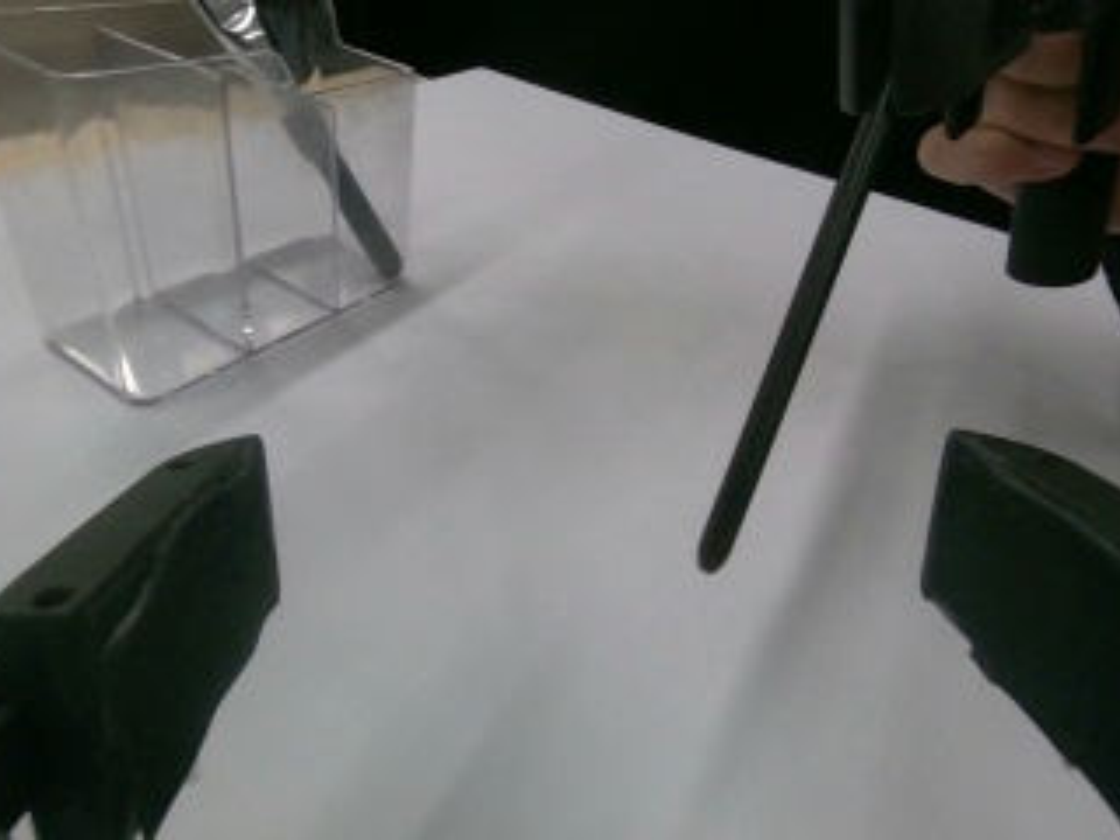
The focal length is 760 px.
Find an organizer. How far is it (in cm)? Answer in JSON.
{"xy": [183, 173], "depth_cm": 21.1}
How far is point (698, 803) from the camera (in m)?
0.163
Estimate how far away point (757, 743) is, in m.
0.177
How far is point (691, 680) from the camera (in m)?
0.188
